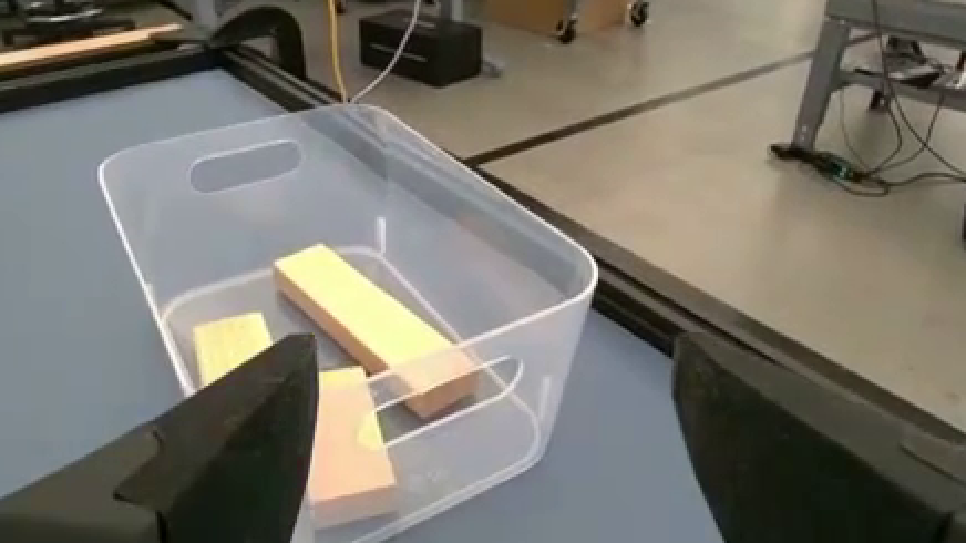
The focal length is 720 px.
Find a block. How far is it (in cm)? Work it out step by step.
Location: (355, 311)
Edges: (352, 353), (397, 301)
Size in the image = sqrt((397 - 352)^2 + (353 - 301)^2) = 69 px
Physical size ≈ 3.1 cm
Distance = focal length * physical size / size in the image = 720 * 3.1 / 69 = 32.3 cm
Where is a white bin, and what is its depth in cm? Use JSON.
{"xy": [247, 191], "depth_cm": 36.0}
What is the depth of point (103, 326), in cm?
34.4
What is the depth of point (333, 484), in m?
0.213
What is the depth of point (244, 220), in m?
0.366
